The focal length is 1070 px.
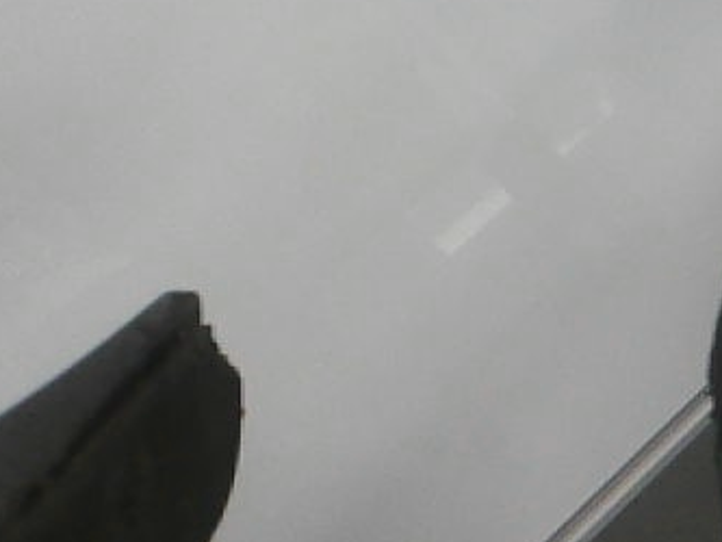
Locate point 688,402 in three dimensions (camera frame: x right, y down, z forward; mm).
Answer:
(134, 54, 439)

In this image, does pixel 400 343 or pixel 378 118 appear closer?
pixel 378 118

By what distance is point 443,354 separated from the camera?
39.0 cm

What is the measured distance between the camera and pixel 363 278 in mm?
369

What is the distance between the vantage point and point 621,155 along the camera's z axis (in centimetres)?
38.6

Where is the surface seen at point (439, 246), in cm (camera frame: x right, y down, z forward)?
(2.7, -0.9, 37.4)

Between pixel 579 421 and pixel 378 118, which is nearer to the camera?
pixel 378 118

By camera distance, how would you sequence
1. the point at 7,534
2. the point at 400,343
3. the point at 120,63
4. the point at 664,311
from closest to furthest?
the point at 7,534
the point at 120,63
the point at 400,343
the point at 664,311

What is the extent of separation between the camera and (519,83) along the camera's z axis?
0.361 metres

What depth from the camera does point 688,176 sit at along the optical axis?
40.0 centimetres

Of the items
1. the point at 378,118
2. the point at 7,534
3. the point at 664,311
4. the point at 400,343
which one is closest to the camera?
the point at 7,534

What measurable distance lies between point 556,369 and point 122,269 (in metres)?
0.167

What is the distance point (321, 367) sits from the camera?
0.375m

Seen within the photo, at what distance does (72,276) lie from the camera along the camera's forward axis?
0.333m

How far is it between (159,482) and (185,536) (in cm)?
1.0

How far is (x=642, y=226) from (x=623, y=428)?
0.084 metres

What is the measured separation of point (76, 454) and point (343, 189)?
0.269m

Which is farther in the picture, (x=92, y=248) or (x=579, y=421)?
(x=579, y=421)

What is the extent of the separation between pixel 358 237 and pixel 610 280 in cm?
10.5

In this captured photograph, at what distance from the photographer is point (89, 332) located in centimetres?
34.2

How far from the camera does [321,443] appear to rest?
38.5 cm

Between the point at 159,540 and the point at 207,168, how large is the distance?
239 millimetres

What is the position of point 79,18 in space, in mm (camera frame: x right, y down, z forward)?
(-78, -70, 301)
